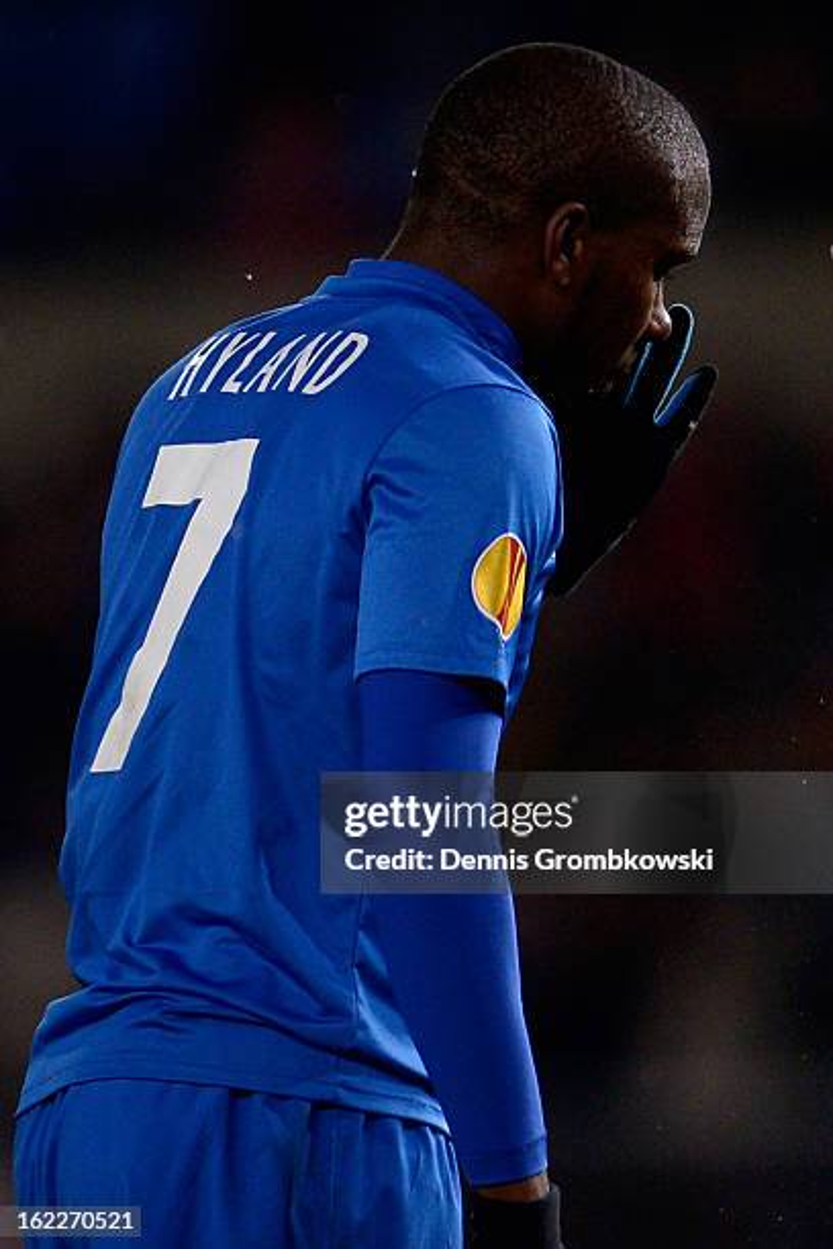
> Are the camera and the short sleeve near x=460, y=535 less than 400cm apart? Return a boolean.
True
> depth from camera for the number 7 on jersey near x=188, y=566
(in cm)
Roughly 220.5cm from the viewpoint.
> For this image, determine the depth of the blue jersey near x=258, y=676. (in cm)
216.9cm.
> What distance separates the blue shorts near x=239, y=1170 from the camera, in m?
Its depth is about 2.116m.
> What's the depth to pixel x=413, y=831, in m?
2.130m.
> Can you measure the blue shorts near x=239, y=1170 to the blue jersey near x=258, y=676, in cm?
My estimate is 33.5cm.
